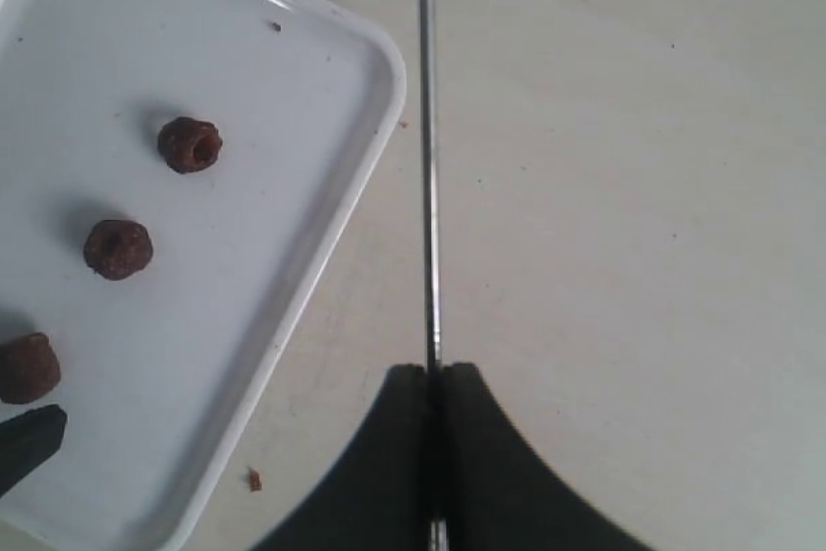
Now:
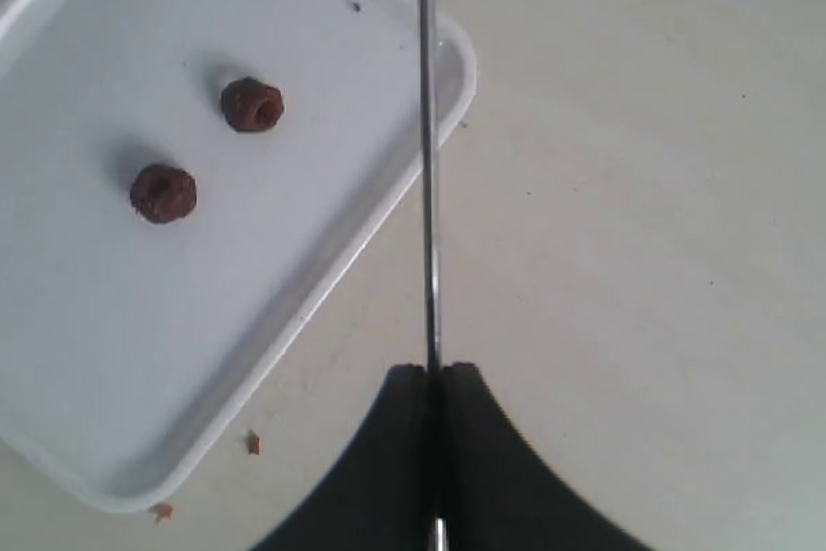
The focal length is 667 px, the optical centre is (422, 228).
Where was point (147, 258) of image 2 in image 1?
[113, 316]
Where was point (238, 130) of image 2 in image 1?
[179, 172]
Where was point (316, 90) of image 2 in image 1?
[251, 117]
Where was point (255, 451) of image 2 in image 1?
[257, 487]
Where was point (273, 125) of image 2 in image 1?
[214, 161]
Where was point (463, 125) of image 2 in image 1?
[402, 125]
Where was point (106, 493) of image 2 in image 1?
out of view
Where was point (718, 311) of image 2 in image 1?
[689, 260]
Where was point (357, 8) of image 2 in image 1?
[277, 29]
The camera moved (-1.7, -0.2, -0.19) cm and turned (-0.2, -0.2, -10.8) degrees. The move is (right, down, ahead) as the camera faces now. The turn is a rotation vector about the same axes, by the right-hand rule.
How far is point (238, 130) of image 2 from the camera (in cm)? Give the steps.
In image 1: (179, 172)
Lens distortion: small
Corrected for the turn = (179, 172) rotated by (0.2, 0.2, 10.8) degrees = (197, 125)
Disparity in x = 197 − 238 = -41 px
Pixels from centre = 197 − 422 = -225 px
Depth = (focal length × move right − pixels from centre × move ahead) ÷ disparity = (667 × (-1.7) − (-225) × (-0.19)) ÷ (-41) = (-1133.9 − 42.75) ÷ (-41) = -1176.65 ÷ (-41) = 28.7 cm
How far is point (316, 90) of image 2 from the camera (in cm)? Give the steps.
In image 1: (251, 117)
Lens distortion: small
Corrected for the turn = (251, 117) rotated by (0.2, 0.2, 10.8) degrees = (277, 85)
Disparity in x = 277 − 316 = -39 px
Pixels from centre = 277 − 422 = -145 px
Depth = (focal length × move right − pixels from centre × move ahead) ÷ disparity = (667 × (-1.7) − (-145) × (-0.19)) ÷ (-39) = (-1133.9 − 27.55) ÷ (-39) = -1161.45 ÷ (-39) = 29.8 cm
